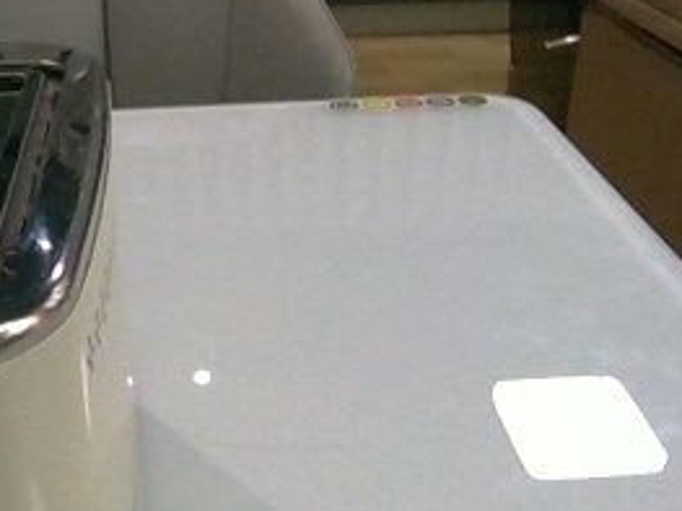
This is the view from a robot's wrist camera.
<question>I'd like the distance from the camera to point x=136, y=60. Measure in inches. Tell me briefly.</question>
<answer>Measured from the camera, point x=136, y=60 is 41.4 inches away.</answer>
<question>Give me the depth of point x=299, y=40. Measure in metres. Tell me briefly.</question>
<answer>Point x=299, y=40 sits 0.999 metres from the camera.</answer>
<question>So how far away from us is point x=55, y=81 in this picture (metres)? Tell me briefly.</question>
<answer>Point x=55, y=81 lies at roughly 0.407 metres from the camera.</answer>
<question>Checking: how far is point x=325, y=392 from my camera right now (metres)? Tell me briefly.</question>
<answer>Seen from the camera, point x=325, y=392 lies at a depth of 0.550 metres.</answer>
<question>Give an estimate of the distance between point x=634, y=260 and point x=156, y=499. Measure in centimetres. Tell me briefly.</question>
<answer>The segment joining point x=634, y=260 and point x=156, y=499 has a length of 36.5 centimetres.</answer>
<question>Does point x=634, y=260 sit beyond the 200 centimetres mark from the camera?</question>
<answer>no</answer>
